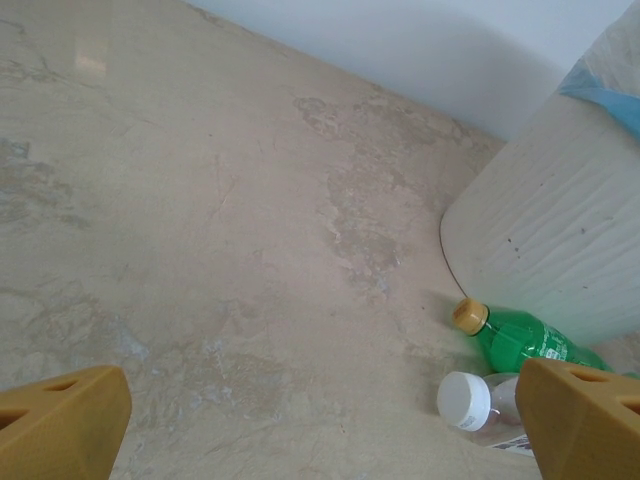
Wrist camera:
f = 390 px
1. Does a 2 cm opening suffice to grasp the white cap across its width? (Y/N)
N
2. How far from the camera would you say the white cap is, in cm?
28.2 cm
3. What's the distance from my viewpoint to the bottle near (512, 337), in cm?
34.1 cm
